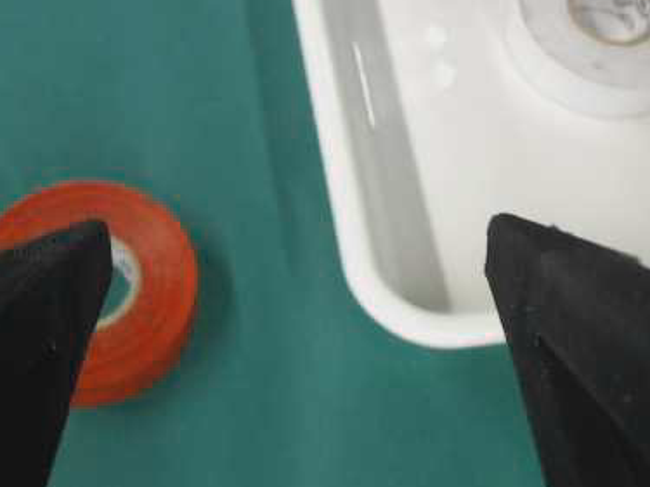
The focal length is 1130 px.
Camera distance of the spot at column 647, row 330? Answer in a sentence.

From where the picture was taken, the spot at column 647, row 330 is about 104 mm away.

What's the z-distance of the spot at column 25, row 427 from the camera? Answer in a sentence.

From where the picture was taken, the spot at column 25, row 427 is about 128 mm away.

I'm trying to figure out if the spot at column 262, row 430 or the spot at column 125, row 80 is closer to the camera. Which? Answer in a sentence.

Checking the spot at column 262, row 430 against the spot at column 125, row 80, the one with less depth is the spot at column 262, row 430.

